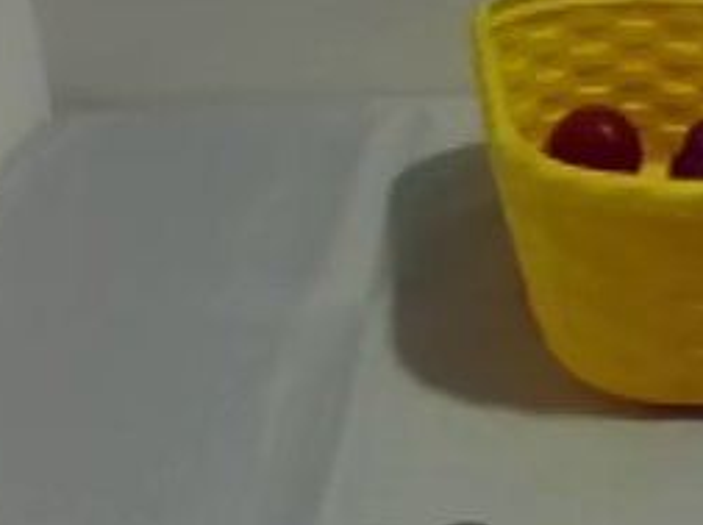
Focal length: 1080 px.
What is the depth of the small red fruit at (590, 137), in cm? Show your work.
Physical span ≈ 4.8 cm
Edge pixels: (549, 134), (640, 142)
Span in pixels = √((640 − 549)² + (142 − 134)²) = 91 px
Distance from the camera = focal length × physical span ÷ span in pixels = 1080 × 4.8 ÷ 91 = 57.0 cm
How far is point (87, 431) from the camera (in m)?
0.451
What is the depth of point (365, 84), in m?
0.712
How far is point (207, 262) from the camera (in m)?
0.553
